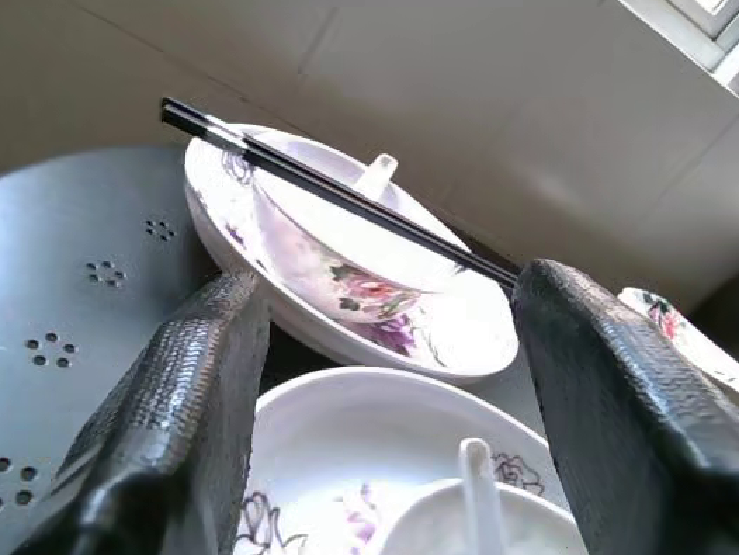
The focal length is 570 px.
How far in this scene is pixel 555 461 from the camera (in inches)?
3.48

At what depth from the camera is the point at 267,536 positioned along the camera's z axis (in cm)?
17.0

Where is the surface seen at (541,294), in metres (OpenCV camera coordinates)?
(0.027, 0.003, 0.092)

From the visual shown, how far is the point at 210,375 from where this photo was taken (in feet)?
0.215

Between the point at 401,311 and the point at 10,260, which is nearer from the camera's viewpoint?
the point at 10,260

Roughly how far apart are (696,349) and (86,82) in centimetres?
61.3

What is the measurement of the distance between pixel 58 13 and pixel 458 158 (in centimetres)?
37.7

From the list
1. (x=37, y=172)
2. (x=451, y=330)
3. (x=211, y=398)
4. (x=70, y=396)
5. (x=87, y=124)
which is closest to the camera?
(x=211, y=398)

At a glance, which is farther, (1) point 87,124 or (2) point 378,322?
(1) point 87,124

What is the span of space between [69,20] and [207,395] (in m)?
0.500

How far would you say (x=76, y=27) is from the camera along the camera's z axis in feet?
1.468

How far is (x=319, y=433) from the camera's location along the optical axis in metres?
0.208

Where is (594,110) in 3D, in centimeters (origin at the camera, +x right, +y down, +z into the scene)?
(21.6, -16.1, 54.4)

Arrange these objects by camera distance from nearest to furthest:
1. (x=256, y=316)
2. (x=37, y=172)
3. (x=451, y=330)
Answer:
(x=256, y=316), (x=37, y=172), (x=451, y=330)

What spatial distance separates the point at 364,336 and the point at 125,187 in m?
0.164

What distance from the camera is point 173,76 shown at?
0.480 meters

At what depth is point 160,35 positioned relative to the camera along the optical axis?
459 millimetres

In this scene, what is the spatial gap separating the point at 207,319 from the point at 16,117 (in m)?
0.529

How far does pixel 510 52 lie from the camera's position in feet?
1.647

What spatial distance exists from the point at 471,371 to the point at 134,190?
21.6 centimetres

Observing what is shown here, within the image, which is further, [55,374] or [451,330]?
[451,330]

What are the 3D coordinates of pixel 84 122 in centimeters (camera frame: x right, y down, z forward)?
(-26.1, -14.1, 49.4)

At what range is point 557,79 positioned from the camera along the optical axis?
52.2cm
